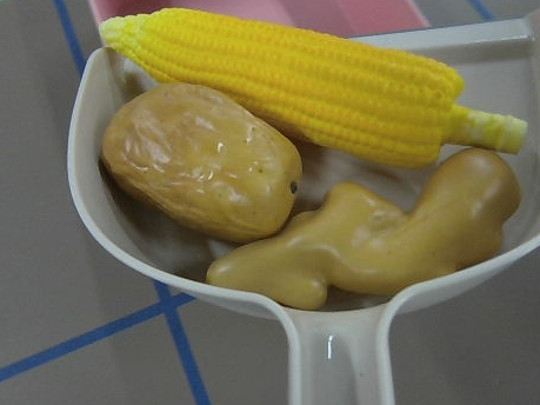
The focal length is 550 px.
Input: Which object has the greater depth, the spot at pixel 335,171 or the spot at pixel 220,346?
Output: the spot at pixel 220,346
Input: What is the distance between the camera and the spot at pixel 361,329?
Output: roughly 17 cm
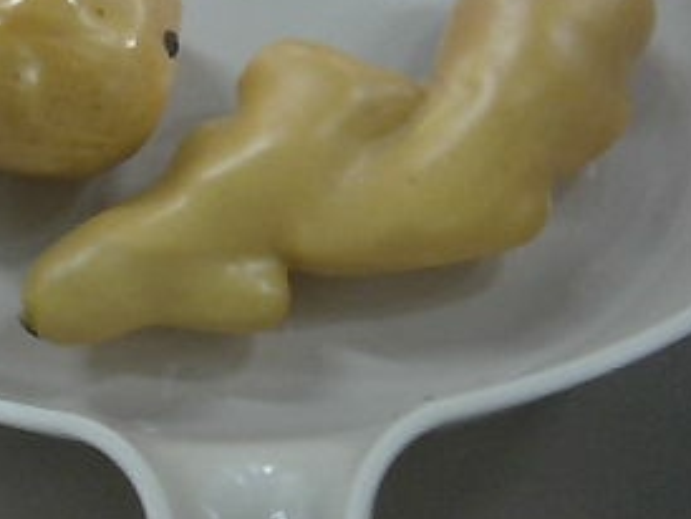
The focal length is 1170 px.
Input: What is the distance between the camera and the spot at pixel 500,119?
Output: roughly 23 cm
